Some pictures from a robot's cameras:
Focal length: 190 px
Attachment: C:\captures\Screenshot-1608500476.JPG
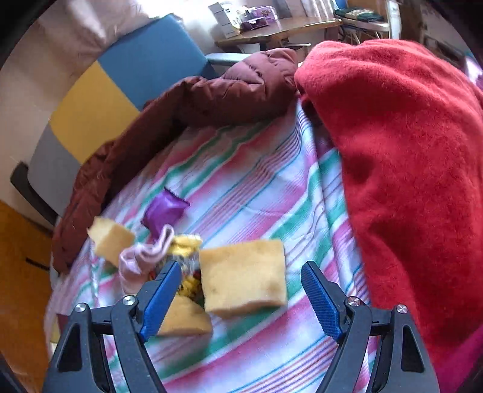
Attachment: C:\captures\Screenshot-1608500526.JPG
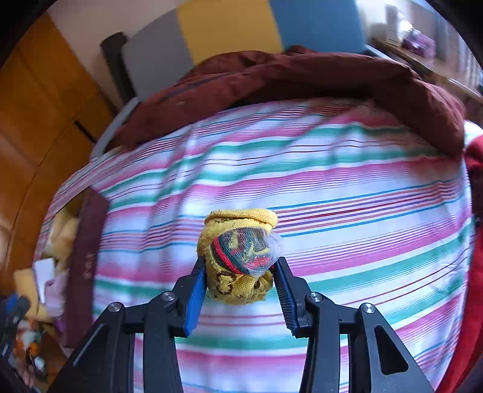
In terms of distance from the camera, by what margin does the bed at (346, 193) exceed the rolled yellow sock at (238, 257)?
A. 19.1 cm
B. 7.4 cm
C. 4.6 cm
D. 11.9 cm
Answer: B
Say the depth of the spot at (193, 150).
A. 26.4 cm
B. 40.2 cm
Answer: A
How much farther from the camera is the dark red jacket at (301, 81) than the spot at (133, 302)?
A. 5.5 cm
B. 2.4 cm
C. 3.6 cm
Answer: A
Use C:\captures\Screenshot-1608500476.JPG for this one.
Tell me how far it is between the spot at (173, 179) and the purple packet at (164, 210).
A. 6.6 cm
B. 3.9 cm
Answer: A
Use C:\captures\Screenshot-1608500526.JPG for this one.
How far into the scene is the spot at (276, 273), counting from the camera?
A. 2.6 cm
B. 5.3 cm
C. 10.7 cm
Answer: C
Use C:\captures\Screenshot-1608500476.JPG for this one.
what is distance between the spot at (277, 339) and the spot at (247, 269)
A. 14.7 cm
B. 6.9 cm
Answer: B
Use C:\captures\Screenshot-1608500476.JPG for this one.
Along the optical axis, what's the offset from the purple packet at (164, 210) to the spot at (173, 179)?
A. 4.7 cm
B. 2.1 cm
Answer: A
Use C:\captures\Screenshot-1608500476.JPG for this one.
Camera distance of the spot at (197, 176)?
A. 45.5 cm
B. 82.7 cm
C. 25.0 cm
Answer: C
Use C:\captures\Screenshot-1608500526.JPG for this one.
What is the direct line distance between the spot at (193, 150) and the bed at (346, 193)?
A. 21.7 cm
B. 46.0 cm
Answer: A
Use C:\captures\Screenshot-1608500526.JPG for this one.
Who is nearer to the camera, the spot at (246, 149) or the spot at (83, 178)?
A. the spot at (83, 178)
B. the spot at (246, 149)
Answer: B
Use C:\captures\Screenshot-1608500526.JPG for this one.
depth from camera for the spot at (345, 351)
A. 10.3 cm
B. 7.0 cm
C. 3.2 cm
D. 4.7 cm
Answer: A
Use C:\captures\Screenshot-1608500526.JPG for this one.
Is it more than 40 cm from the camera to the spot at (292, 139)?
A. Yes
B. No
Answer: B
